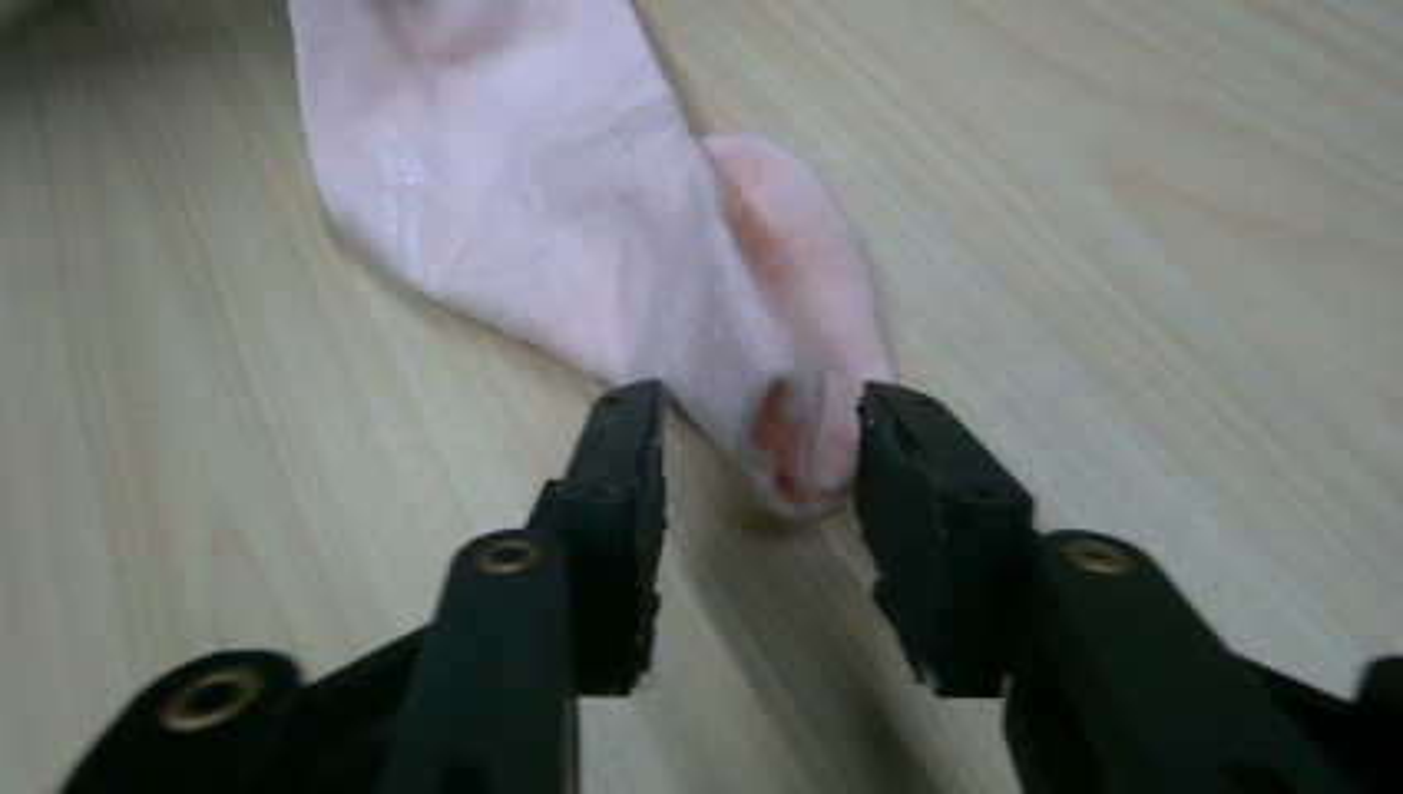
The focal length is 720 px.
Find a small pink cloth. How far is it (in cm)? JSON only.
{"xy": [646, 249], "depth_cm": 11.0}
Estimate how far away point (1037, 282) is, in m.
0.130
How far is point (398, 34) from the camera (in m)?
0.160
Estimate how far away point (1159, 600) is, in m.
0.060
